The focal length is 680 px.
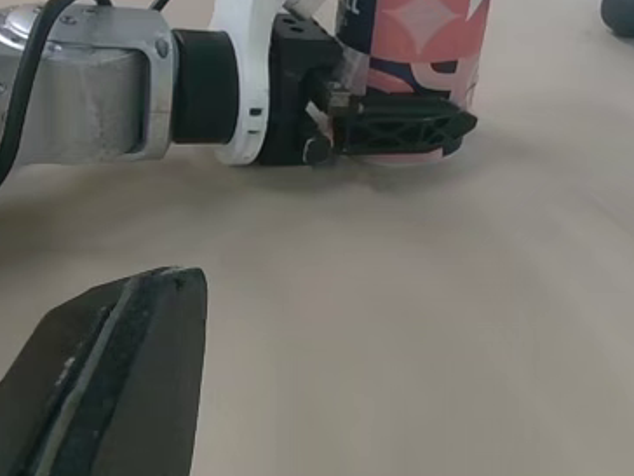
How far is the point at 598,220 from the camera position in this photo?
30.8 cm

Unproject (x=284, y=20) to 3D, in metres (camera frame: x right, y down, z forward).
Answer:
(-0.014, -0.093, 0.292)

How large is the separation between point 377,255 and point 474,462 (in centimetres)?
9.9

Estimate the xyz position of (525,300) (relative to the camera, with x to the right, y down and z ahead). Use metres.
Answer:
(0.080, 0.024, 0.261)

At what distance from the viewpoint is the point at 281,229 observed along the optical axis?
0.946ft

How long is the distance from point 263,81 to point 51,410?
9.33 inches

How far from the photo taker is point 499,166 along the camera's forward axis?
1.118 feet

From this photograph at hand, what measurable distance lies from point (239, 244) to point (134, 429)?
0.210m

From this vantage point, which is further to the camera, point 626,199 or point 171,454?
point 626,199

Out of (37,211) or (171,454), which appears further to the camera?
(37,211)

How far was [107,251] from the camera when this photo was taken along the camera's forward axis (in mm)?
271

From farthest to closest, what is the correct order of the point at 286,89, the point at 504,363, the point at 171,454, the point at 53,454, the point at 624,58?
the point at 624,58 > the point at 286,89 > the point at 504,363 > the point at 171,454 > the point at 53,454

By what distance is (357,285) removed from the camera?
26.3 centimetres

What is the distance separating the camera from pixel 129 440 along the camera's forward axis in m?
0.067

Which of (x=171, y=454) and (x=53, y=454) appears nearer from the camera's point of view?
(x=53, y=454)

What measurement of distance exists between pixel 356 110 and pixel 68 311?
0.225 meters

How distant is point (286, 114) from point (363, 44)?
46mm

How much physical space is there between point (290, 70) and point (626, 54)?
12.18 inches

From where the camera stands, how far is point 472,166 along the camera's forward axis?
339 millimetres

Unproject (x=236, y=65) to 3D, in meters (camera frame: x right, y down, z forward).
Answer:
(-0.033, -0.071, 0.285)

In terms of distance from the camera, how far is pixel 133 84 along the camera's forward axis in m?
0.272

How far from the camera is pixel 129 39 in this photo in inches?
10.53

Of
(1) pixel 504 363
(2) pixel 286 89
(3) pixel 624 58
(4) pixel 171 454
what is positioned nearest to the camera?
(4) pixel 171 454
